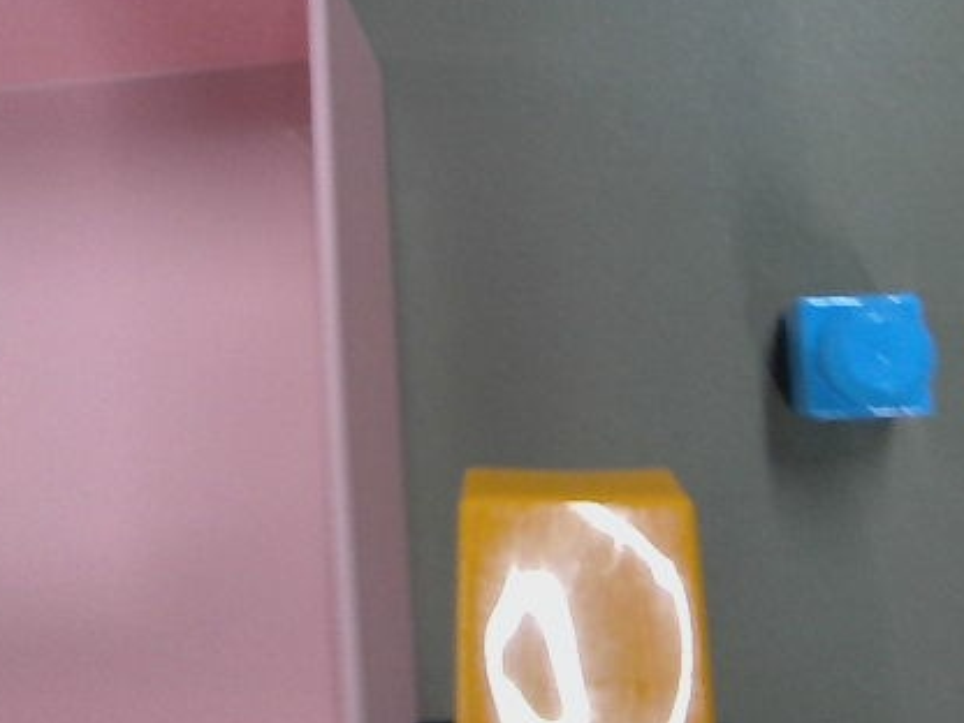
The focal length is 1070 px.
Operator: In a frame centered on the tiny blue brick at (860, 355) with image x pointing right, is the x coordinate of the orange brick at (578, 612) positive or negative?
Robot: negative
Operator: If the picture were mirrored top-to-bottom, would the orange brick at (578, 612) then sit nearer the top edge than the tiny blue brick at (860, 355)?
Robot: yes
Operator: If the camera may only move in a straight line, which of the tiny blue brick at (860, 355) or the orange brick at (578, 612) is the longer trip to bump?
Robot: the tiny blue brick
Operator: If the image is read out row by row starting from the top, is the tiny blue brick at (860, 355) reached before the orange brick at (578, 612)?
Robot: yes
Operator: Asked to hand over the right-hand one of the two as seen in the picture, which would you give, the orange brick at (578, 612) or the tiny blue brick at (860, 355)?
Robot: the tiny blue brick
